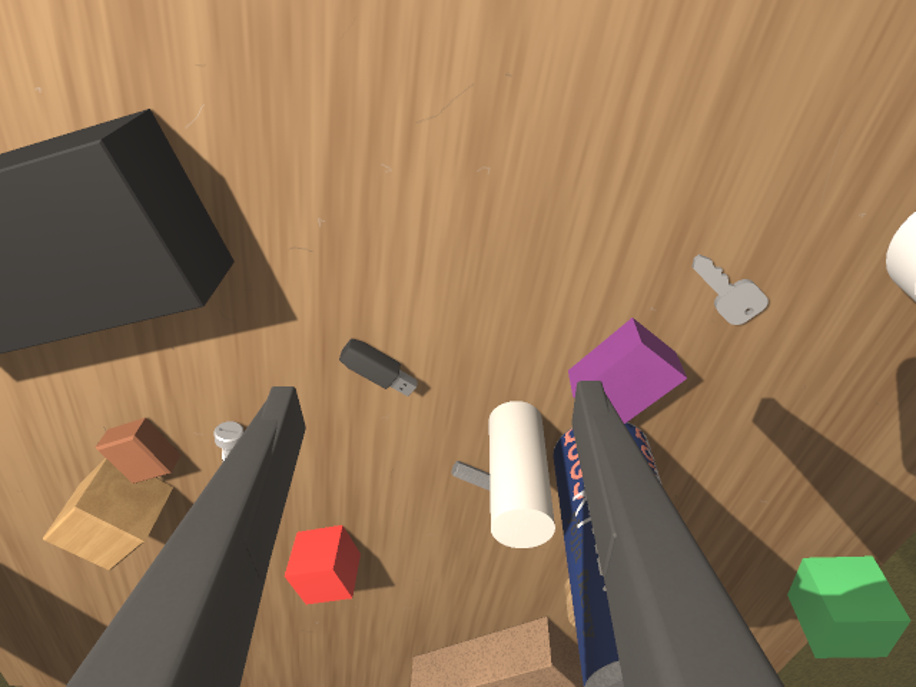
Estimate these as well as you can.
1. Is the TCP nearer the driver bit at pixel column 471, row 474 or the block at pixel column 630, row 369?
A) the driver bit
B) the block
B)
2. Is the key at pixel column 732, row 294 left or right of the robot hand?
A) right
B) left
A)
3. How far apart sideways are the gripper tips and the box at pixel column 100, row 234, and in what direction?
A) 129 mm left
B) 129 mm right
A)
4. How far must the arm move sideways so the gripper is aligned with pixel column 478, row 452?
17 mm right.
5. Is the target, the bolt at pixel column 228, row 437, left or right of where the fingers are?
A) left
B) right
A)
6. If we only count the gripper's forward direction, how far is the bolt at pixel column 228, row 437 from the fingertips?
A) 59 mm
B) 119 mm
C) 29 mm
B)
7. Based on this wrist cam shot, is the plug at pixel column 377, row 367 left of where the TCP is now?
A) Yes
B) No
A)
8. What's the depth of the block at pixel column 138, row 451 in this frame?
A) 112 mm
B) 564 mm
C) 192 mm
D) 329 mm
D)
